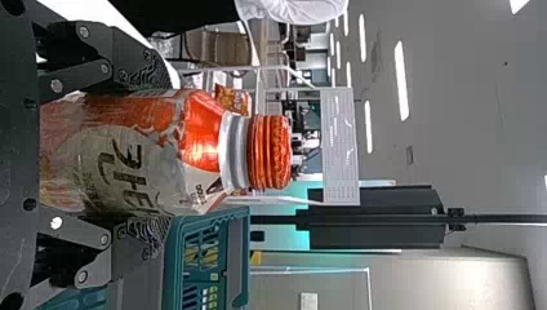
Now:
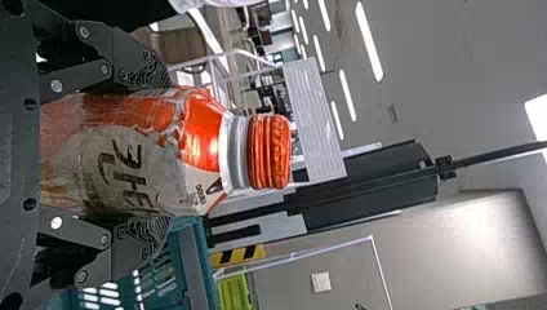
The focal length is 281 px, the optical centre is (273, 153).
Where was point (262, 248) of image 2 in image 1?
[260, 255]
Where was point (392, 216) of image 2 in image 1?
[393, 254]
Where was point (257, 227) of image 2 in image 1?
[261, 234]
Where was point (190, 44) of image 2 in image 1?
[236, 49]
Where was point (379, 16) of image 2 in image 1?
[417, 59]
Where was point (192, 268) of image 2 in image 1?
[234, 253]
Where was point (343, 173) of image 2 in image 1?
[357, 202]
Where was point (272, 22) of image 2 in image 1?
[310, 41]
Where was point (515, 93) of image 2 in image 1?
[537, 163]
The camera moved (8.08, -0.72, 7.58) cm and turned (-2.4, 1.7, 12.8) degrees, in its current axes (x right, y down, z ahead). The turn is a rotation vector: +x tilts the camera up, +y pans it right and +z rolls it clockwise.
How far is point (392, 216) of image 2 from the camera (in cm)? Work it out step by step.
In image 1: (393, 254)
Lens distortion: small
Without the rotation = (393, 254) rotated by (2.4, -1.7, -12.8) degrees = (399, 213)
Parallax in x = 399 - 392 = 7 px, too small to triangulate
Estimated depth ≈ 209.1 cm
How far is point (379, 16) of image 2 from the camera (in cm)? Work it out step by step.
In image 1: (417, 59)
Lens distortion: small
Without the rotation = (417, 59) rotated by (2.4, -1.7, -12.8) degrees = (383, 18)
Parallax in x = 383 - 379 = 4 px, too small to triangulate
Estimated depth ≈ 370.5 cm
